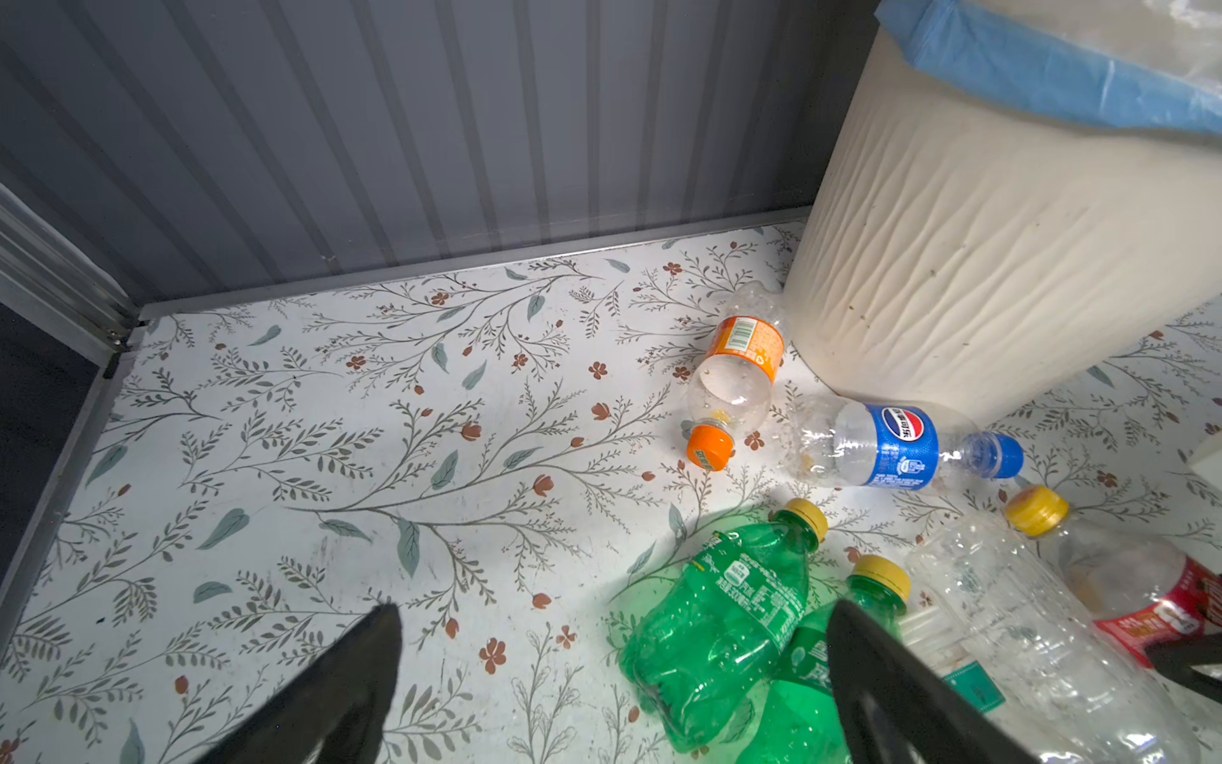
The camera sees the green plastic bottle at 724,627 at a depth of 24.0 cm.
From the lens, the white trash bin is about 23.8 cm away.
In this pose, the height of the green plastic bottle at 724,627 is 5.0 cm.
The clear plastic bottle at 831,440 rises 6.1 cm from the table.
